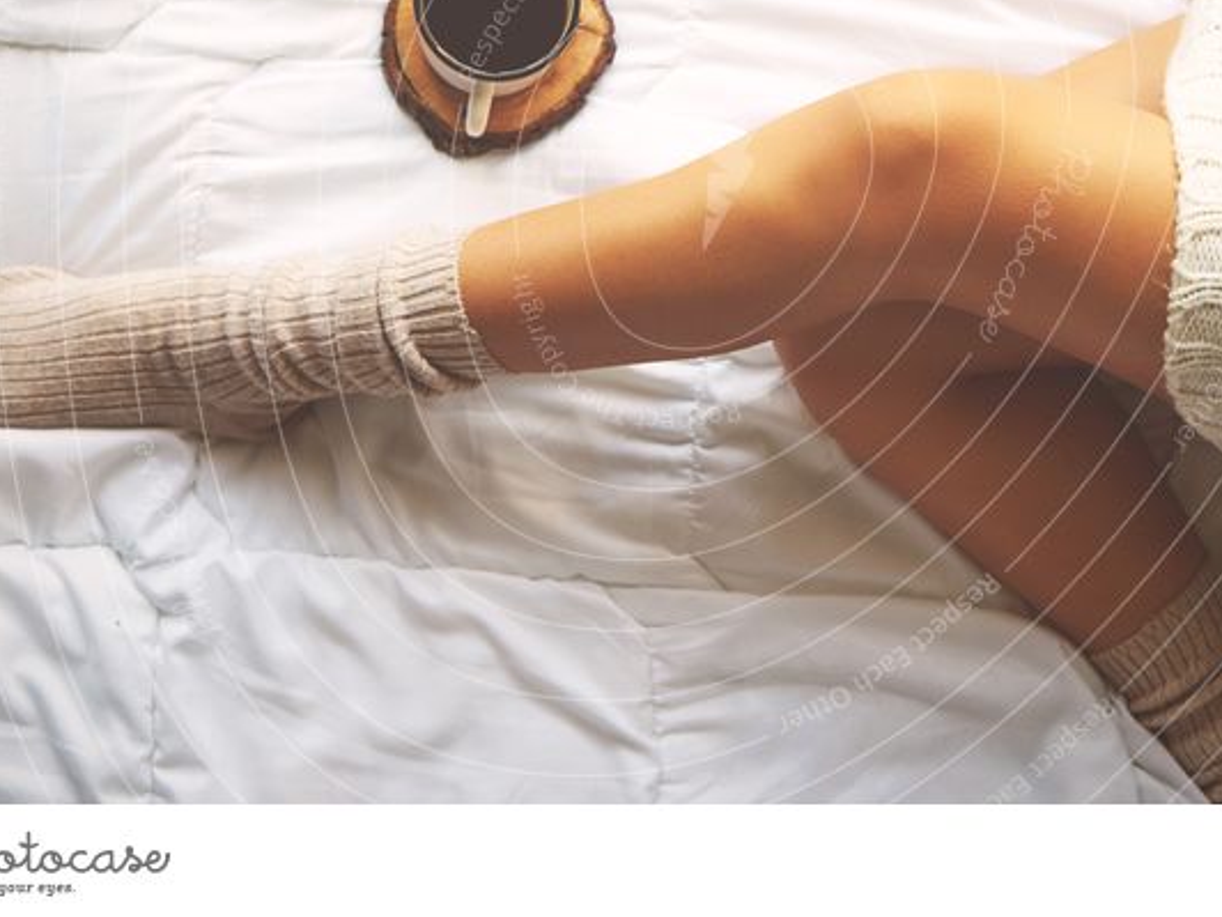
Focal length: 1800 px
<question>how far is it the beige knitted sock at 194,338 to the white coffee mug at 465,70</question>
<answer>20.4 cm</answer>
